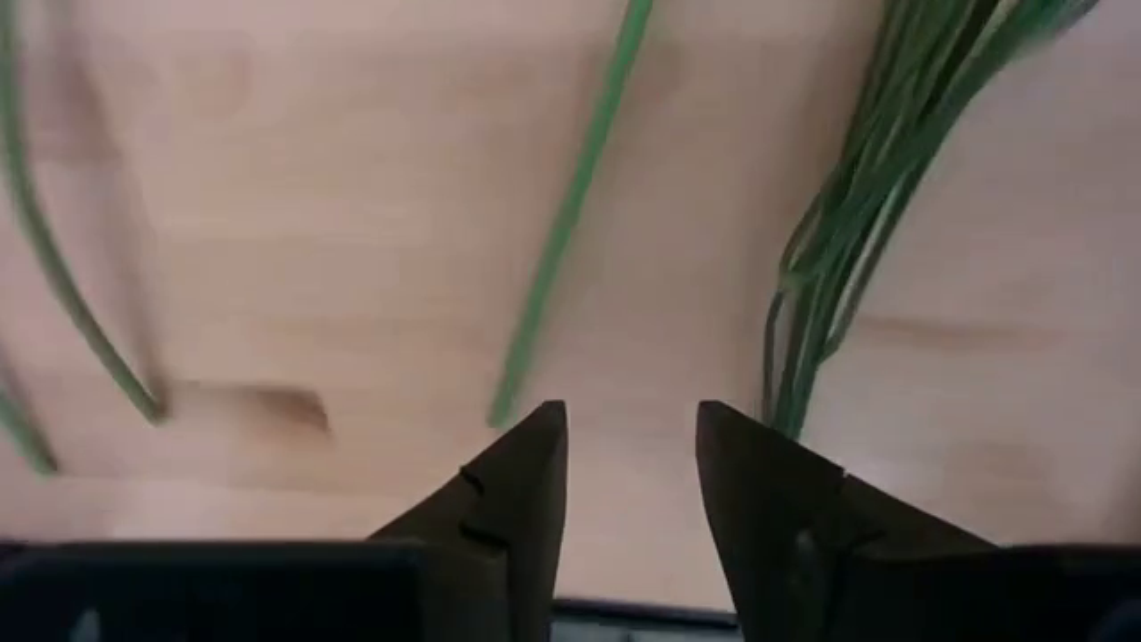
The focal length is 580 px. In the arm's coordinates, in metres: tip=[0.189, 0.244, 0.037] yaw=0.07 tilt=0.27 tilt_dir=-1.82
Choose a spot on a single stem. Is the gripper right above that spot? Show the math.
Single stem: at (571, 214)
Where the gripper would land: (631, 301)
Offset right in the picture ≈ -0.014 m
Offset up in the picture ≈ 0.022 m
Picture right, in the arm's axes = (cos(yaw), sin(yaw)) = (cos(0.07), sin(0.07)) = (0.998, 0.070)
Picture up, in the arm's axes = (-sin(yaw), cos(yaw)) = (-0.070, 0.998)
Move = offset right × picture right + offset up × picture up = -0.014 × (0.998, 0.070) + 0.022 × (-0.070, 0.998) = (-0.016, 0.021) m
Target = tip + move = (0.189, 0.244) + (-0.016, 0.021) = (0.173, 0.265) m
Length of the move = √((-0.016)² + 0.021²) = 0.026 m
Lined up (within 0.02 m)? 0.026 ≥ 0.02, so no
